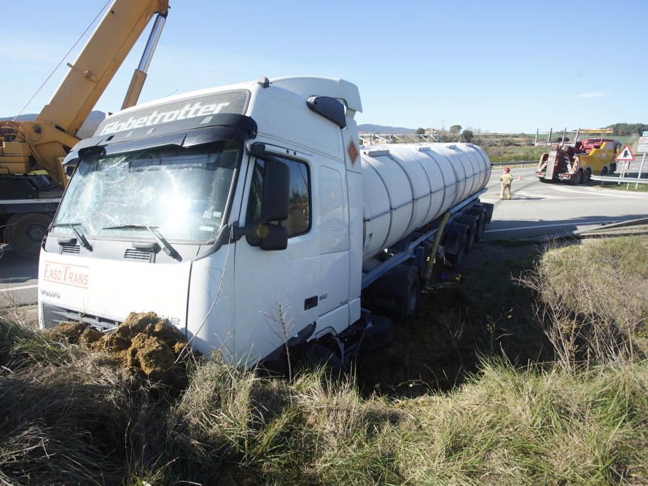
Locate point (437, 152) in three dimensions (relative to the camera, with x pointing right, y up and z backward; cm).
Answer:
(250, 200, -870)

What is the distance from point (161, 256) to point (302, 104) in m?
1.98

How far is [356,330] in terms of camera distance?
185 inches

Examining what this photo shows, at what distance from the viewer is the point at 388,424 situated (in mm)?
2496

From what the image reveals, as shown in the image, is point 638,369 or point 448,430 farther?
point 638,369

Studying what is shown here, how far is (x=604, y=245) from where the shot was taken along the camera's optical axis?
26.1ft

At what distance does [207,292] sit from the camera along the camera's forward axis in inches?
101

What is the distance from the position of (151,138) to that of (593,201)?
21.0 metres

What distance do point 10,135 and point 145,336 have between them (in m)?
10.0

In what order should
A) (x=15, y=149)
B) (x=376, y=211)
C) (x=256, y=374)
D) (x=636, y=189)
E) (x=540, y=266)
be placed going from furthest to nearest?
(x=636, y=189) → (x=15, y=149) → (x=540, y=266) → (x=376, y=211) → (x=256, y=374)

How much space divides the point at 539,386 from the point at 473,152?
9.74m

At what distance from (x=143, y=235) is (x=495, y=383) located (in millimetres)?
2866

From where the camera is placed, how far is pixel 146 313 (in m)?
2.63

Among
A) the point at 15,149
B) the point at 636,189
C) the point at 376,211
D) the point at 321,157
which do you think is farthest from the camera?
the point at 636,189

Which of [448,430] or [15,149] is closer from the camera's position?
[448,430]

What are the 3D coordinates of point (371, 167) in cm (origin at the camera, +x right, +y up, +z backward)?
(66, 105, -550)

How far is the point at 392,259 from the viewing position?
6111 millimetres

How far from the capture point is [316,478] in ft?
6.71

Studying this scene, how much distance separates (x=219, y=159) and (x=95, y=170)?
1.37 meters

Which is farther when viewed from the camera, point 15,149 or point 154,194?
point 15,149

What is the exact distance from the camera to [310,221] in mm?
3623

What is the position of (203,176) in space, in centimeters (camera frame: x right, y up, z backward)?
(-90, 50, -290)

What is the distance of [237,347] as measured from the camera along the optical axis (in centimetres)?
279
